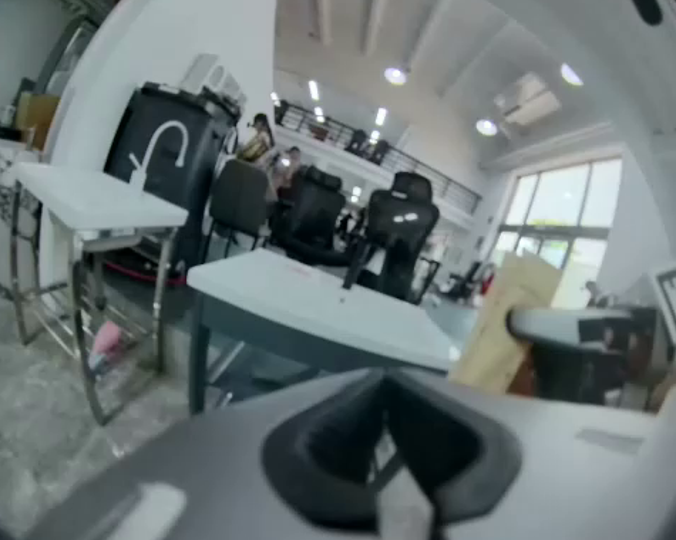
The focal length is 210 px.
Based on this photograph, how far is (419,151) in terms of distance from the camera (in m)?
5.348

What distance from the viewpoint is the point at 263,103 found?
3156 millimetres

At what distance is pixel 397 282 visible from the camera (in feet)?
4.188

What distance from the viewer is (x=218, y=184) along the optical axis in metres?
1.262

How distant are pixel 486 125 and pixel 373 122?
3.137 meters

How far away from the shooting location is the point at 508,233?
4519 mm

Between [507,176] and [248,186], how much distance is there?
6735 mm

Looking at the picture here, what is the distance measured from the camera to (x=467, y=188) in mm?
5537

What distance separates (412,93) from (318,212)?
5.570m

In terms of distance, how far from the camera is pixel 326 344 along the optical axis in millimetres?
450

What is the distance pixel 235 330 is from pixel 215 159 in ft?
4.057

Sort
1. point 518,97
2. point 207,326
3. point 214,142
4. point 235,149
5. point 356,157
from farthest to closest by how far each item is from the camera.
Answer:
point 356,157 → point 518,97 → point 235,149 → point 214,142 → point 207,326

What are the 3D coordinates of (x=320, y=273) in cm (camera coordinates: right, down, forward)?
(-6.4, 1.3, 80.0)

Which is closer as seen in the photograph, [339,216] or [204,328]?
[204,328]

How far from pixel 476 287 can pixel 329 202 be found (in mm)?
4404

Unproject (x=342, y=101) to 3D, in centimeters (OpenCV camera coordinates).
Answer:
(-6.7, -476.0, 515.3)

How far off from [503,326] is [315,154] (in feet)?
21.380

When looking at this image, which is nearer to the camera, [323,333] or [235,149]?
[323,333]

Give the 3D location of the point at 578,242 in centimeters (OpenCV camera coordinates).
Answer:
(455.4, -52.2, 251.9)

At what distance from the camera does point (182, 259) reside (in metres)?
1.221

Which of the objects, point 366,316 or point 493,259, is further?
point 493,259

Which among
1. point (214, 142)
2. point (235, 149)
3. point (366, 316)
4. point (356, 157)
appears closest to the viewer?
point (366, 316)

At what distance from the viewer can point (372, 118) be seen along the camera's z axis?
528.0 centimetres
